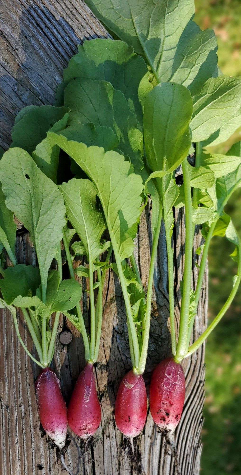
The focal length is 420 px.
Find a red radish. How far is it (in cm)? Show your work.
Position in the image: (52, 406)
Edges: (44, 367), (60, 448)
Size in the image = sqrt((60 - 44)^2 + (448 - 367)^2) = 83 px
Actual size: about 5.1 cm
Depth = focal length * actual size / size in the image = 420 * 5.1 / 83 = 25.8 cm
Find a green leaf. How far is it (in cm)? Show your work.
Position in the image: (111, 190)
Edges: (63, 136), (132, 252)
Size in the image = sqrt((132 - 63)^2 + (252 - 136)^2) = 135 px
Actual size: about 7.2 cm
Depth = focal length * actual size / size in the image = 420 * 7.2 / 135 = 22.4 cm
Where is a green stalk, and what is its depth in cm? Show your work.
Position in the image: (187, 268)
Edges: (179, 362), (187, 159)
Size in the image = sqrt((187 - 179)^2 + (362 - 159)^2) = 203 px
Actual size: about 12.9 cm
Depth = focal length * actual size / size in the image = 420 * 12.9 / 203 = 26.7 cm
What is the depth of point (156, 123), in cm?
23.0
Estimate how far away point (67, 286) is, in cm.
24.6
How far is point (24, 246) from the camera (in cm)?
26.5
